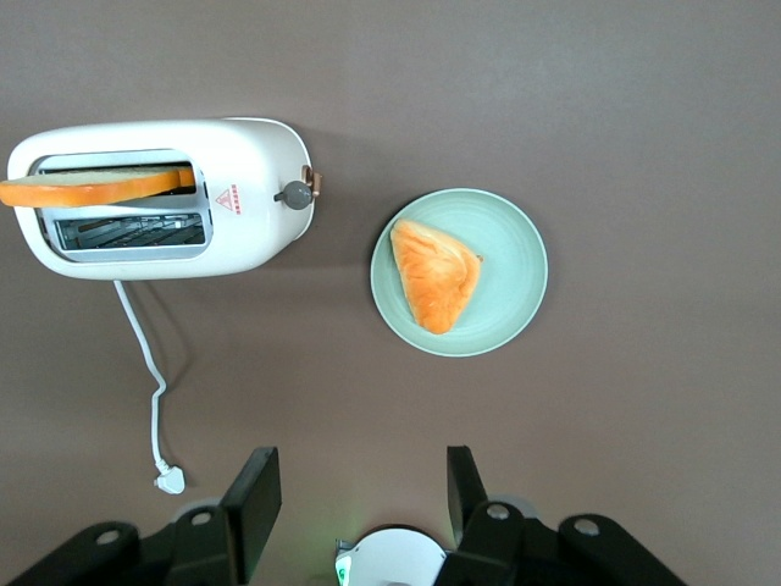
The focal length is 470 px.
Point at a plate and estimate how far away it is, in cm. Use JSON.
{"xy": [513, 307], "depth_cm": 55.7}
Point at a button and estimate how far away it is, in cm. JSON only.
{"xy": [298, 193], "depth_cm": 39.6}
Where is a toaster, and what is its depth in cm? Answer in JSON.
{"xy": [160, 197], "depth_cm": 39.0}
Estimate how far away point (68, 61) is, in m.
0.504
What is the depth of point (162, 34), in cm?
49.1
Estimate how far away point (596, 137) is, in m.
0.499
